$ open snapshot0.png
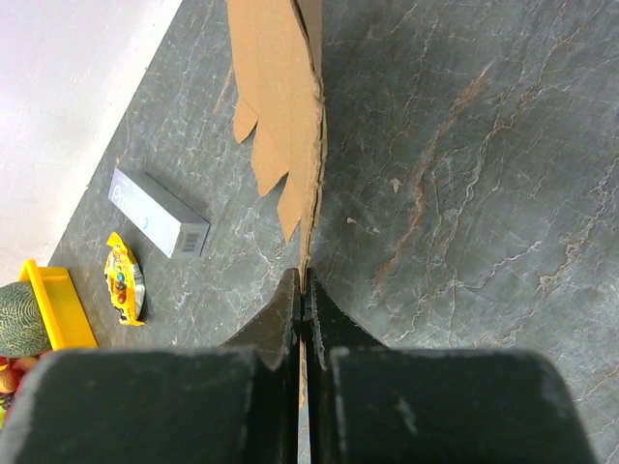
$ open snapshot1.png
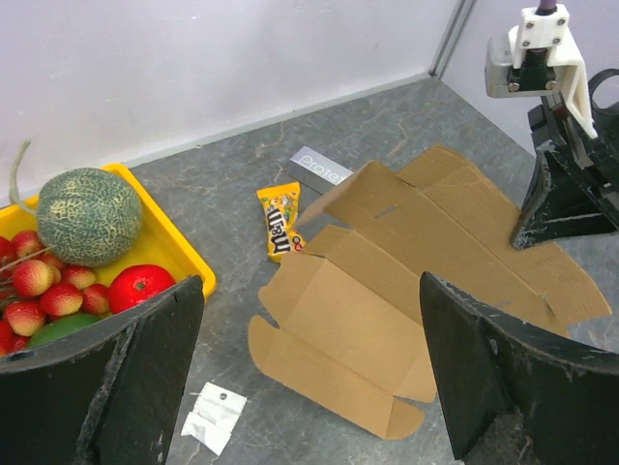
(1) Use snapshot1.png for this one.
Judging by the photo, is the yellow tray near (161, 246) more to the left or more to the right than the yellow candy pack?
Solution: left
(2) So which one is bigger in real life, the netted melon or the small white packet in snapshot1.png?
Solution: the netted melon
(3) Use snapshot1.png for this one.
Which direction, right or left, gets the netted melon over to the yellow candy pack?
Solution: right
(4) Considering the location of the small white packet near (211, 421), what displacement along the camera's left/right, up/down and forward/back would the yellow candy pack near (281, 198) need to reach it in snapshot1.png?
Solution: left: 2.5 inches, then down: 10.1 inches, then back: 6.1 inches
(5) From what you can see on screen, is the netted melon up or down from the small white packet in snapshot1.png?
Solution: up
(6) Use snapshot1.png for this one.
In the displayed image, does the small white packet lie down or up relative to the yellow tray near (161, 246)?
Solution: down
